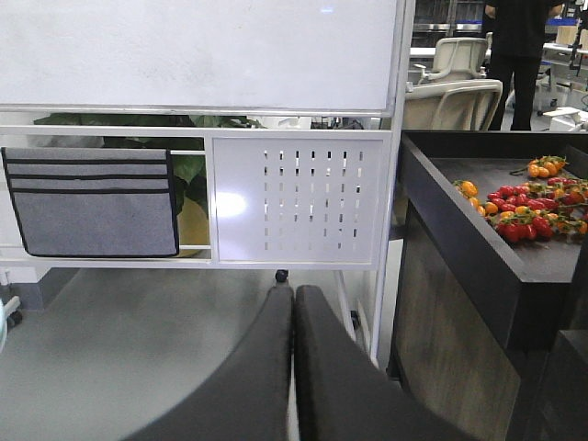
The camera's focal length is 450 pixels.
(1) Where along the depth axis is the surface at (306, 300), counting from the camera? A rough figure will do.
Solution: 0.11 m.
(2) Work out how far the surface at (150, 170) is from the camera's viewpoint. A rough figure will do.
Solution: 1.11 m.
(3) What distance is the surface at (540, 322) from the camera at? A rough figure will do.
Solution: 0.55 m.
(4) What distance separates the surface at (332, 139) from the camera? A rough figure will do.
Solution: 1.09 m.
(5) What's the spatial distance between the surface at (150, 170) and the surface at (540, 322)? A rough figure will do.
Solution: 0.88 m.
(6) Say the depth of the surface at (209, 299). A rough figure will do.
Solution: 1.77 m.
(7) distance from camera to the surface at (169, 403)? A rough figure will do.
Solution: 1.30 m.
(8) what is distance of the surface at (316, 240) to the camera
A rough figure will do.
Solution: 1.20 m.
